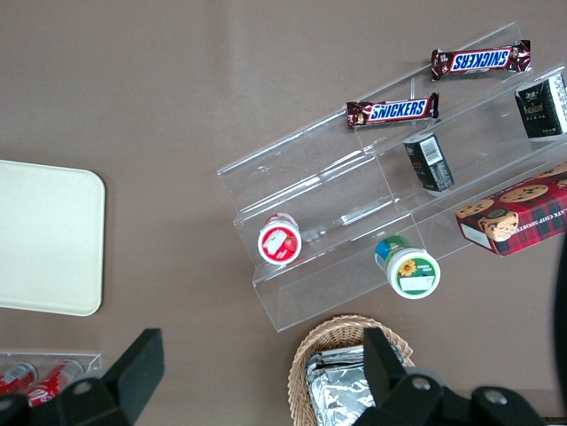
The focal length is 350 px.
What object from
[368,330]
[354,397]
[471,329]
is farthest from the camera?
[471,329]

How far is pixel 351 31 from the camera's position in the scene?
52.6 centimetres

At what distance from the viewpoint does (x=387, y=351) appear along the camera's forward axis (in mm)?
118

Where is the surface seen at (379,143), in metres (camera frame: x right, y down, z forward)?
(0.142, -0.105, 0.549)

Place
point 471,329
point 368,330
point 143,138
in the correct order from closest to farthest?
point 368,330, point 143,138, point 471,329

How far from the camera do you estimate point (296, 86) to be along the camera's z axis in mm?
540

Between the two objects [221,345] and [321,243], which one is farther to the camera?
[221,345]

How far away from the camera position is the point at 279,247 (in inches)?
15.92

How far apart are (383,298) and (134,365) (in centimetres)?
53.2

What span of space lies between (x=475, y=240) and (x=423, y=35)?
315 mm

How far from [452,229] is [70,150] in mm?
597

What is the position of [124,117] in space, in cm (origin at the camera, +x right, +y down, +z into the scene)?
(-25.7, -14.5, 55.3)

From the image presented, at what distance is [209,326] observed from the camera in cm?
60.9

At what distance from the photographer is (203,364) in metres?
0.62

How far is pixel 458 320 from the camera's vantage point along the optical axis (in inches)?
23.64

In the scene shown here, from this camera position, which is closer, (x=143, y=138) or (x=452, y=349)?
(x=143, y=138)

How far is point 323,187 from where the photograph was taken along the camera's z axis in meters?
0.56

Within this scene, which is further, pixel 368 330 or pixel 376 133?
pixel 376 133

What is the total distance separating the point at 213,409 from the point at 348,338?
0.28 metres

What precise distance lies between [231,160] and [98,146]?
0.21 metres

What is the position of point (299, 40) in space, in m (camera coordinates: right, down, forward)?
(0.015, -0.255, 0.529)

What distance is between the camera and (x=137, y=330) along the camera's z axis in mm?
640

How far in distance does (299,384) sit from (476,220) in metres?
0.39
